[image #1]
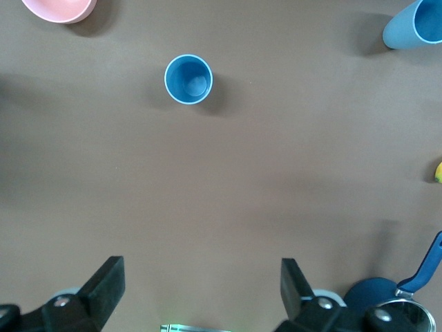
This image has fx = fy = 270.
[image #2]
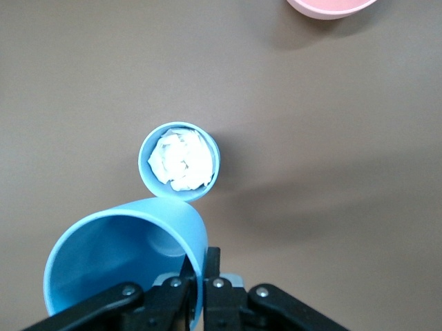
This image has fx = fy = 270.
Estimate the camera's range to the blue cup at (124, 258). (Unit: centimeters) 18.3 cm.
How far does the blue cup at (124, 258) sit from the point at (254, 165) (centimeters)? 21.6 cm.
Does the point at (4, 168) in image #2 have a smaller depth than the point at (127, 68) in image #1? Yep.
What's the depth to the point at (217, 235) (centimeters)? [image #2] 37.2 cm.
